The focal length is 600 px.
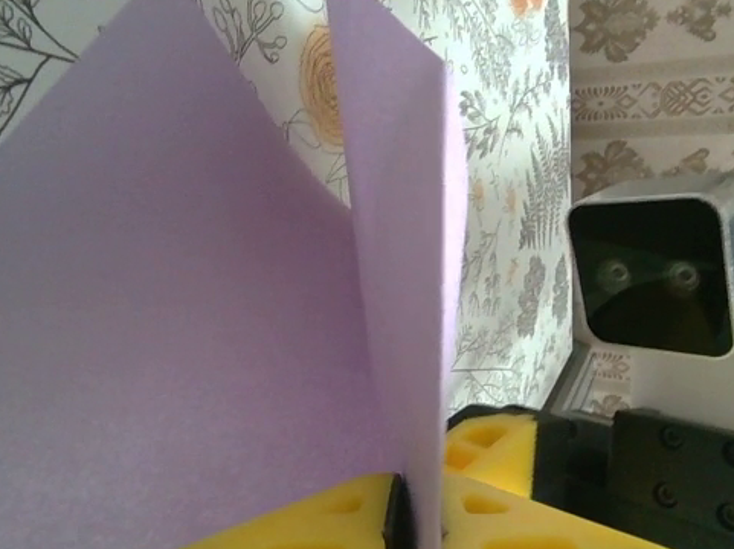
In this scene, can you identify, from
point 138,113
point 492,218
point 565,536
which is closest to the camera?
point 565,536

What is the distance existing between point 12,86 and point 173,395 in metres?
0.07

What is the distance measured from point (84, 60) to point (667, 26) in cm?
53.5

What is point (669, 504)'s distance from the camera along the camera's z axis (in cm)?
14.9

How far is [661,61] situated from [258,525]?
57.3 centimetres

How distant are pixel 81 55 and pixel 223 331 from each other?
6.9 cm

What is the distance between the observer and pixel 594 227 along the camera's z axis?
14.9cm

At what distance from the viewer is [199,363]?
0.15 meters

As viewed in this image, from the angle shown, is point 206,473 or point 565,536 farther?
point 206,473

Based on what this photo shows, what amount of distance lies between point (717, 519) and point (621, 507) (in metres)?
0.03

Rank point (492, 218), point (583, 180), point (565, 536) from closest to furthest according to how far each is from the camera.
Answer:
1. point (565, 536)
2. point (492, 218)
3. point (583, 180)

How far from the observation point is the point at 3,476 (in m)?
0.11

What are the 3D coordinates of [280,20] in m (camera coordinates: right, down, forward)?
(-0.025, -0.072, 0.172)

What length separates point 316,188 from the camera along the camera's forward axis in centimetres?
18.4

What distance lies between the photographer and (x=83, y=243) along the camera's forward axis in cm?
12.5

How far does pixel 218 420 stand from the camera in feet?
0.49

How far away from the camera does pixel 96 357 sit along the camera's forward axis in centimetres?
12.5

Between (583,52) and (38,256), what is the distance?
0.55 m

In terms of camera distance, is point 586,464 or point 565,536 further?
point 586,464

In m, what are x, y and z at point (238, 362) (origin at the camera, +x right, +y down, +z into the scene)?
(-0.033, 0.023, 0.157)

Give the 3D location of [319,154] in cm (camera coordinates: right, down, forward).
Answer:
(-1.5, -3.8, 19.1)

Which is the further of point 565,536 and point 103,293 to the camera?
point 103,293

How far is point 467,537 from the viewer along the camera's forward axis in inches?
2.69
